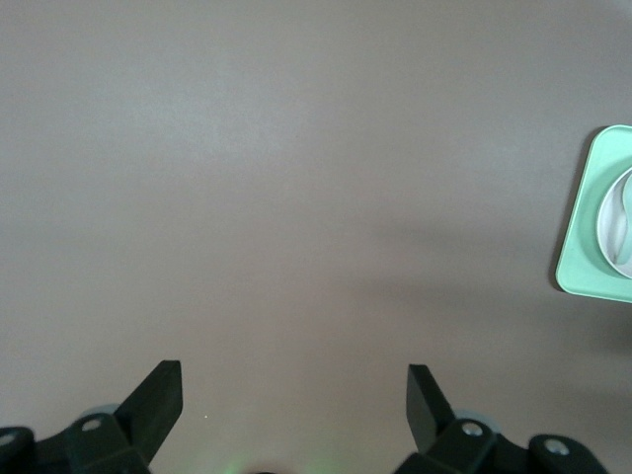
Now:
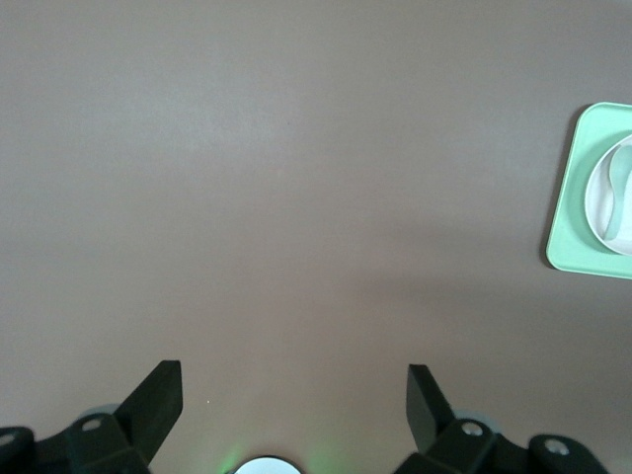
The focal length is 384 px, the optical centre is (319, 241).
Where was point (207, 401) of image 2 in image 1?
[206, 415]
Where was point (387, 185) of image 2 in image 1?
[396, 201]
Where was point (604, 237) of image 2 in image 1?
[616, 261]
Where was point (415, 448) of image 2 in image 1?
on the gripper
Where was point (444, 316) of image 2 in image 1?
[450, 336]
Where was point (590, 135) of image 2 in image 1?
[604, 157]
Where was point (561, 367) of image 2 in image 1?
[567, 391]
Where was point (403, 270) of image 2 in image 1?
[409, 288]
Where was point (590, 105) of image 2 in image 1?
[605, 127]
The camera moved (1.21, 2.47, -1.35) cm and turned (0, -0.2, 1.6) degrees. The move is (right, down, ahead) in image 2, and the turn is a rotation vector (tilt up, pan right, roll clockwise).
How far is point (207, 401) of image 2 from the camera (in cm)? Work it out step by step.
Same point in image 1: (206, 415)
Lens distortion: small
Corrected for the turn = (206, 415) rotated by (0, 0.2, -1.6) degrees = (212, 418)
Disparity in y = 418 - 401 = 17 px
Pixels from centre = 418 - 241 = 177 px
Depth = (focal length * move down - pixels from centre * move ahead) / disparity = (384 * 2.47 - 177 * (-1.35)) / 17 = (948.48 - (-238.95)) / 17 = 1187.43 / 17 = 69.8 cm
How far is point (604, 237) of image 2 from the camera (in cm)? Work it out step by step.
Same point in image 1: (616, 261)
Lens distortion: small
Corrected for the turn = (616, 261) rotated by (0, 0.2, -1.6) degrees = (619, 253)
Disparity in y = 253 - 237 = 16 px
Pixels from centre = 253 - 241 = 12 px
Depth = (focal length * move down - pixels from centre * move ahead) / disparity = (384 * 2.47 - 12 * (-1.35)) / 16 = (948.48 - (-16.2)) / 16 = 964.68 / 16 = 60.3 cm
